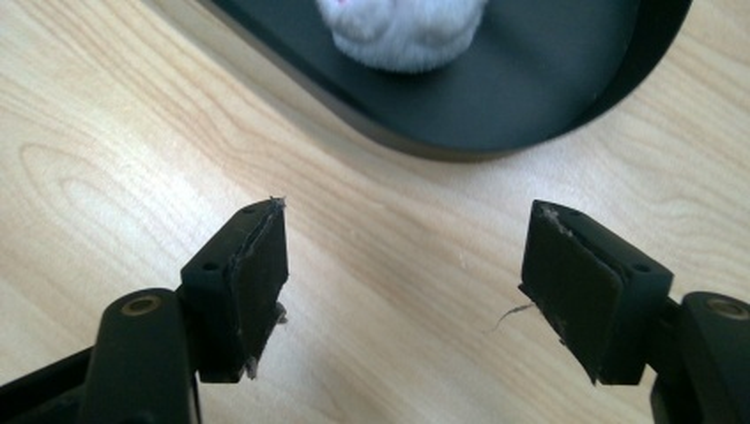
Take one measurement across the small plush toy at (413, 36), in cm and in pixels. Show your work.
Physical size ~ 5.1 cm
Endpoints: (333, 36), (473, 36)
Apparent size = 473 - 333 = 140 px
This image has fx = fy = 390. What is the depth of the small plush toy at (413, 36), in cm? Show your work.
Depth = focal length * physical size / apparent size = 390 * 5.1 / 140 = 14.2 cm
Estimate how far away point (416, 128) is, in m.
0.16
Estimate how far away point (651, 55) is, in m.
0.14
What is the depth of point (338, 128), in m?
0.16
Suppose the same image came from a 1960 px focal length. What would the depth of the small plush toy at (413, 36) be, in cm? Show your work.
Depth = focal length * physical size / apparent size = 1960 * 5.1 / 140 = 71.4 cm
